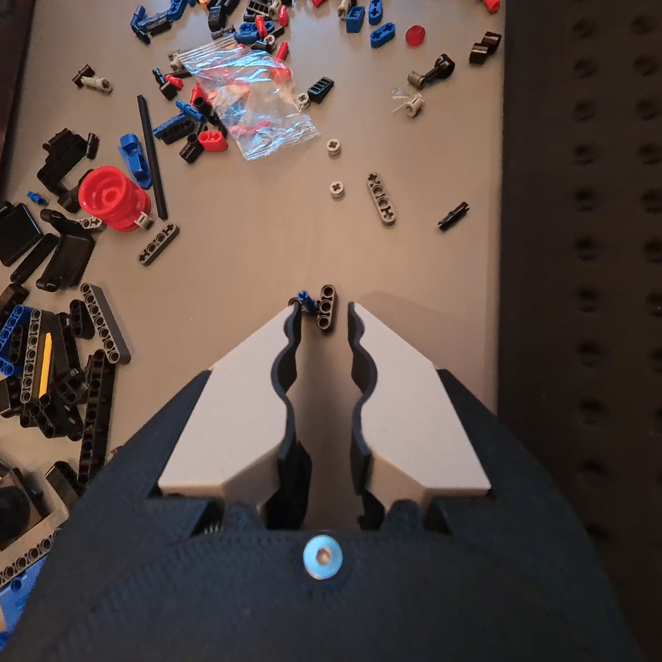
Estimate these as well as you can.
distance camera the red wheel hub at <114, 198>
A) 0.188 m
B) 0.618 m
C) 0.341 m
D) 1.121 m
A) 0.188 m
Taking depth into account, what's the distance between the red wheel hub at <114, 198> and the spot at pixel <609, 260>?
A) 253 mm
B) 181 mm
A) 253 mm
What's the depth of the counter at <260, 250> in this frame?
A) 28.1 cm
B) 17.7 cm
B) 17.7 cm
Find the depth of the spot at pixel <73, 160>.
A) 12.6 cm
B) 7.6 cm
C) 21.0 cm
C) 21.0 cm
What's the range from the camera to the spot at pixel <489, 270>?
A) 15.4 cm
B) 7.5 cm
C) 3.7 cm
A) 15.4 cm
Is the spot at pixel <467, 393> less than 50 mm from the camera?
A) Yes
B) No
B) No
